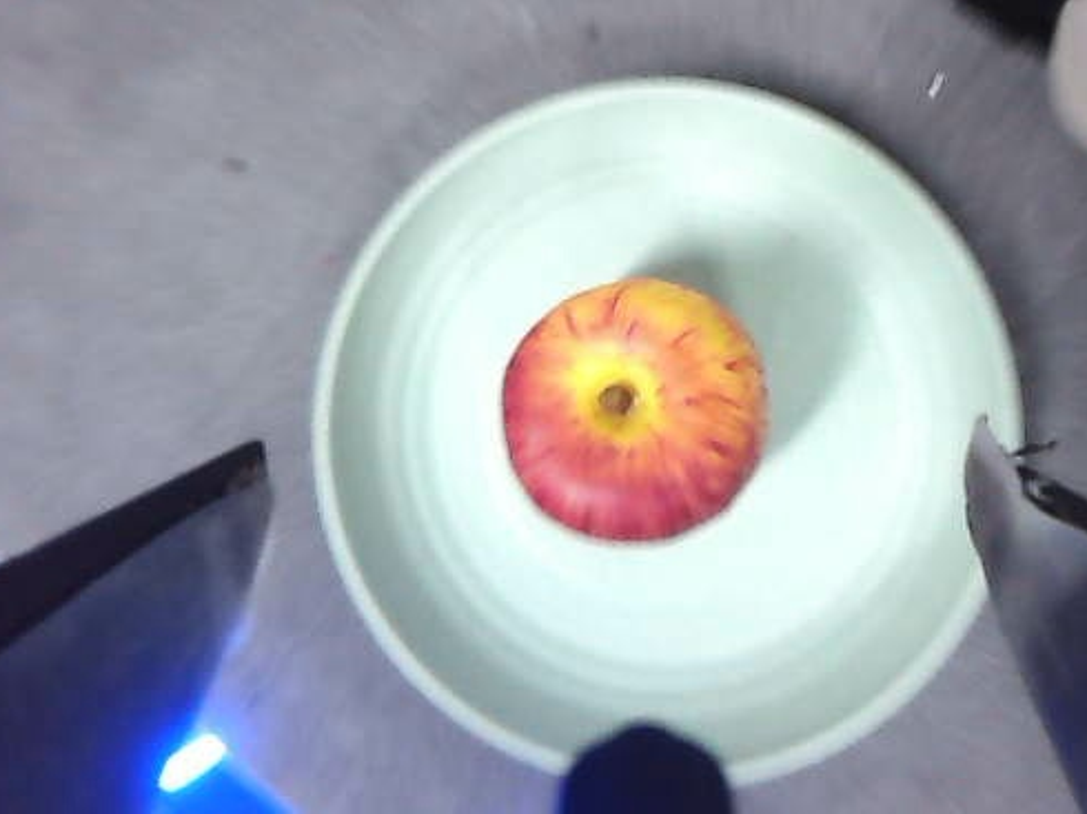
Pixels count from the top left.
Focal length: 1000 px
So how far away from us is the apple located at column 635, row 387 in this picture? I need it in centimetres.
24.2 centimetres.
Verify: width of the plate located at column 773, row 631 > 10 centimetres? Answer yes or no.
Yes
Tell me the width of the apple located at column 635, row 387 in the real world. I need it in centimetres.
About 6.5 centimetres, judging by the image.
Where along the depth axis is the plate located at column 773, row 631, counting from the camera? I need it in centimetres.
The depth is 29.8 centimetres.
